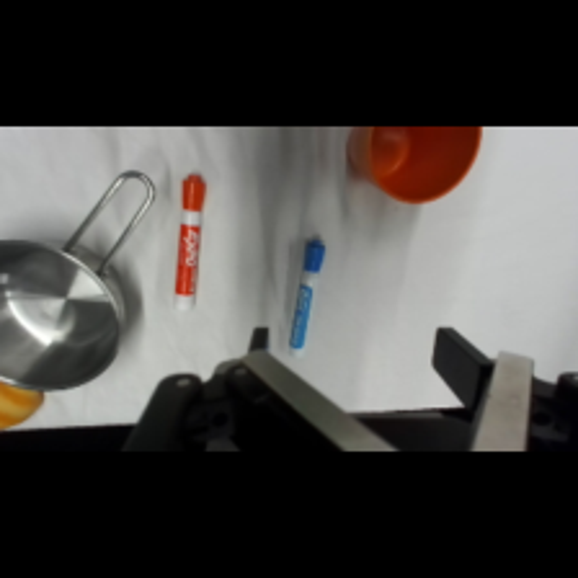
How far is pixel column 42, row 143 from where the picture was taken? (in centimeters) -> Around 24.4 centimetres.
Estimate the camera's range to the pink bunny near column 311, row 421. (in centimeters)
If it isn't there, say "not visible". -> not visible
Locate the loop handle with one point. If it isn't there, say "not visible". -> column 94, row 212
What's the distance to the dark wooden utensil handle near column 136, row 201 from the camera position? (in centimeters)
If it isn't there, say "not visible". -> not visible
Locate the white table with one point. If it isn't there, say "not visible". -> column 543, row 233
